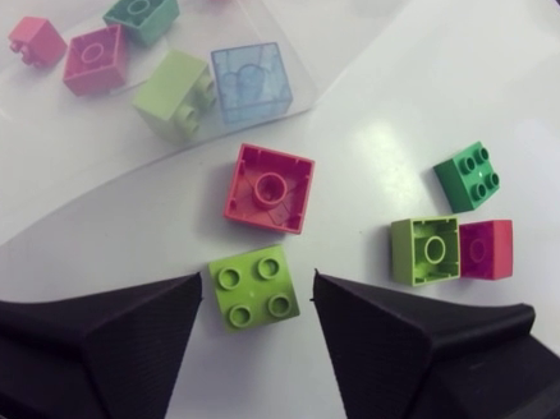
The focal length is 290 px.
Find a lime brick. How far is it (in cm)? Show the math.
Location: (256, 295)
Opposite edges: (218, 298), (291, 279)
Size in the image = √((291 - 218)² + (298 - 279)²) = 75 px
Real size ≈ 3.1 cm
Distance from the camera = focal length · real size / size in the image = 290 · 3.1 / 75 = 12.0 cm
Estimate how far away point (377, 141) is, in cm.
14.6
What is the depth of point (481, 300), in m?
0.14
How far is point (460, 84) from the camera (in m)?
0.16
